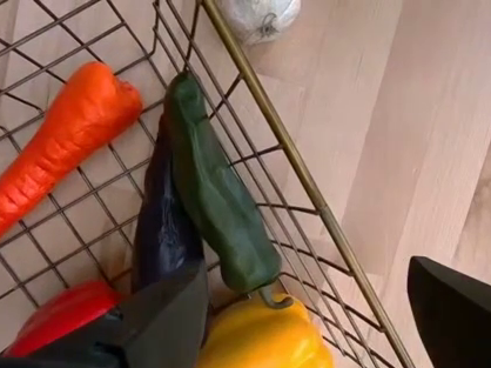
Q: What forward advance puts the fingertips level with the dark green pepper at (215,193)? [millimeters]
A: 95 millimeters.
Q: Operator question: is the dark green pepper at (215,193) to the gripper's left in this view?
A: Yes.
